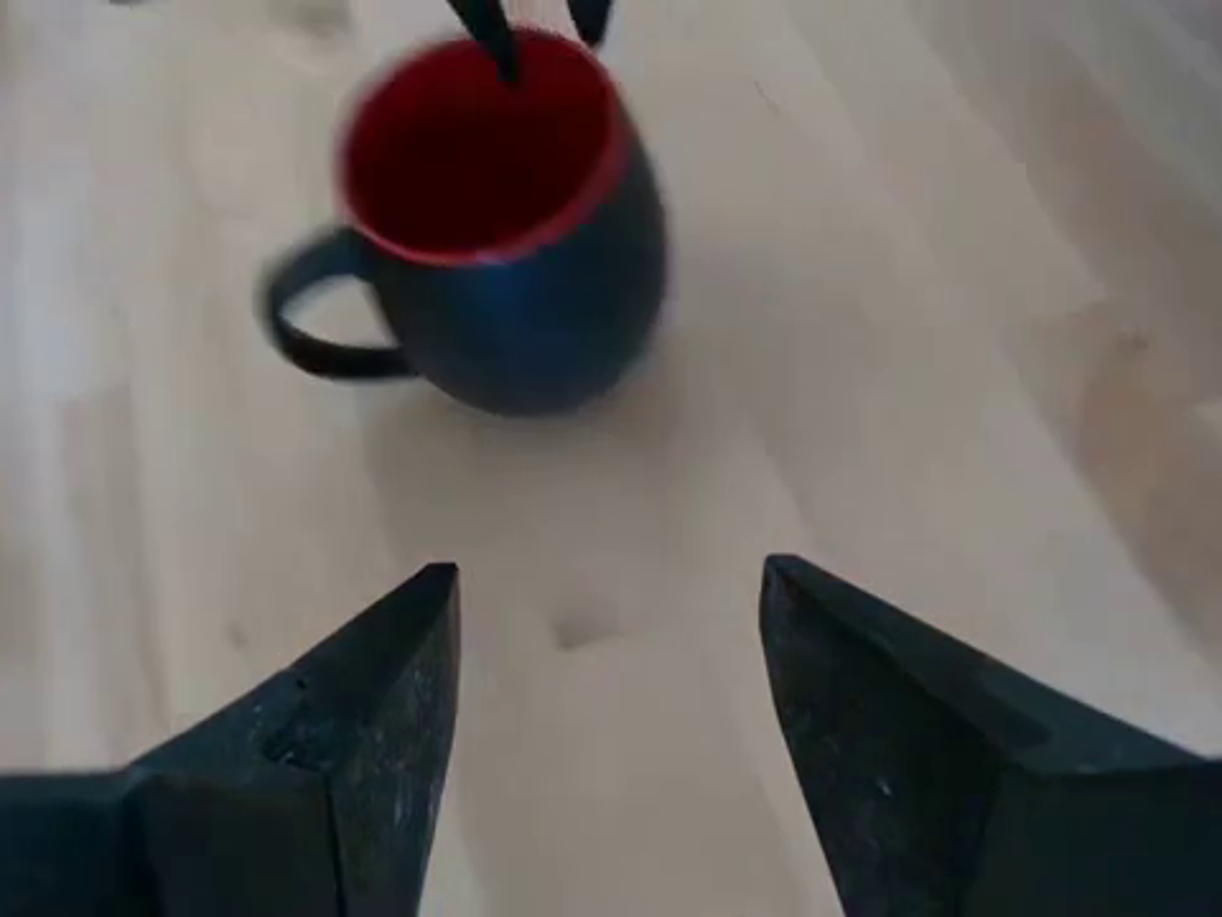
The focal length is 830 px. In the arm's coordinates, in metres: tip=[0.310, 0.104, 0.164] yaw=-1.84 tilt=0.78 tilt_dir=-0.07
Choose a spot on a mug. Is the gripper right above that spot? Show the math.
Mug: pixel (484, 217)
Where the gripper would land: (675, 727)
Error right in the picture: about -0.053 m
Error up in the picture: about 0.163 m
Picture right, in the arm's axes = (cos(yaw), sin(yaw)) = (cos(-1.84), sin(-1.84)) = (-0.266, -0.964)
Picture up, in the arm's axes = (-sin(yaw), cos(yaw)) = (0.964, -0.266)
Move = error right * picture right + error up * picture up = -0.053 * (-0.266, -0.964) + 0.163 * (0.964, -0.266) = (0.171, 0.008) m
New position = tip + move = (0.310, 0.104) + (0.171, 0.008) = (0.481, 0.112) m
Distance to move = sqrt(0.171^2 + 0.008^2) = 0.171 m
Lined up (within 0.02 m)? 0.171 >= 0.02, so no
